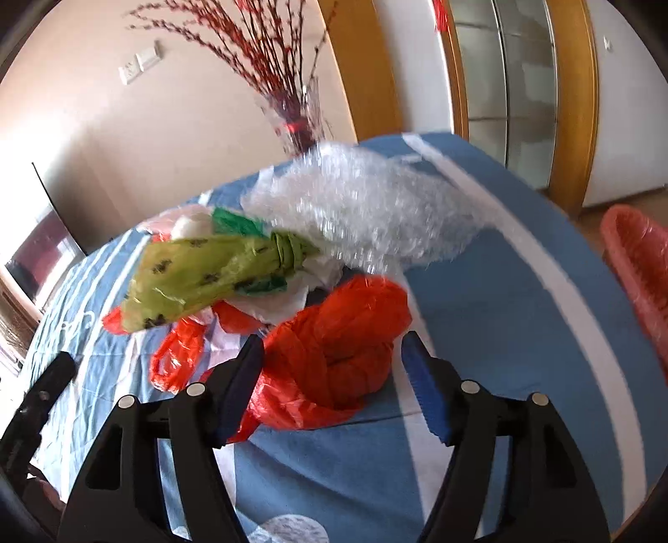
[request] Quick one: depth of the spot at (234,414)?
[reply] 7.4 cm.
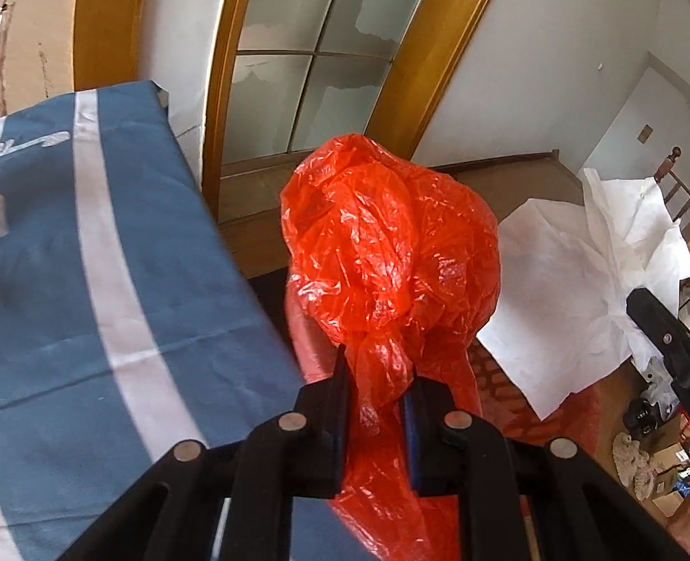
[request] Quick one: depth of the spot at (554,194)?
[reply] 248.0 cm.
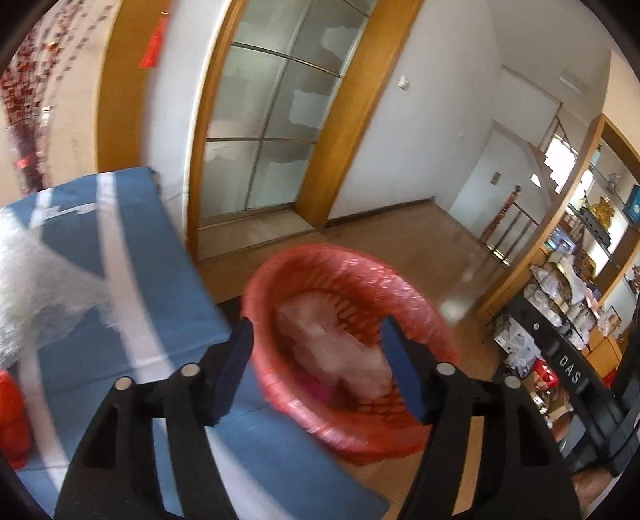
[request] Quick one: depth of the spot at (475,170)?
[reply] 424.3 cm.
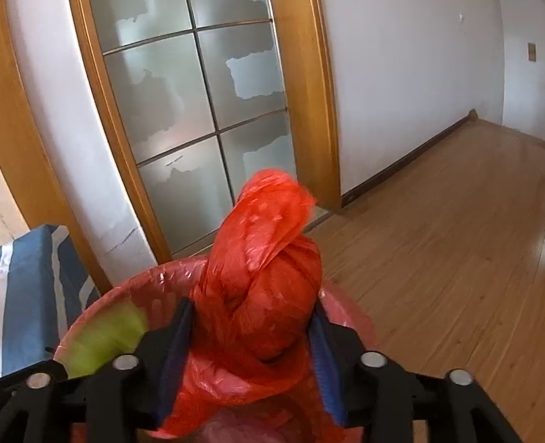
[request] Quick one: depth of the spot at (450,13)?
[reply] 194.2 cm.
